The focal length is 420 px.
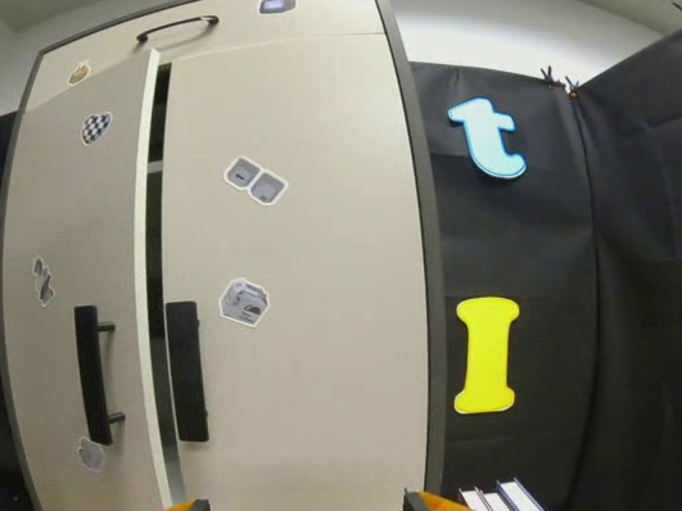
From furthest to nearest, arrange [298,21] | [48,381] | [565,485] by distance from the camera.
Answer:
[565,485], [298,21], [48,381]

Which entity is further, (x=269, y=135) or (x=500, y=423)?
(x=500, y=423)

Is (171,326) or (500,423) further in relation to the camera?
(500,423)

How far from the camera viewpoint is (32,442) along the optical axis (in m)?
0.332

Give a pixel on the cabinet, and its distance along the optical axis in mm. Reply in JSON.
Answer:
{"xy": [292, 13], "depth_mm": 450}

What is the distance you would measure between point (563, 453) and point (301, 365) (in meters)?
0.935

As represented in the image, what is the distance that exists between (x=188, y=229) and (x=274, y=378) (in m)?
0.177

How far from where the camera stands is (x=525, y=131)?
3.448 ft

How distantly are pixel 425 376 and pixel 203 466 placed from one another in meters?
0.239

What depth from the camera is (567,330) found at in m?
0.918

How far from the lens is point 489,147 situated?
3.364 feet

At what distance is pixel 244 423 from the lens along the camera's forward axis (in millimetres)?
344

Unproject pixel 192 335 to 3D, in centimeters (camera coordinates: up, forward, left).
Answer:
(-7.9, 34.1, 13.2)

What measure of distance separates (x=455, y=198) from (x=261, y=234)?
2.379ft

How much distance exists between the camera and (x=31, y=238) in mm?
344

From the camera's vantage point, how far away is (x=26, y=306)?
339mm

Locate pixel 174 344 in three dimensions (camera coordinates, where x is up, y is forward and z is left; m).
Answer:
(-0.088, 0.341, 0.150)

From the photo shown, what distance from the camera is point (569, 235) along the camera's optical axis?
0.970m
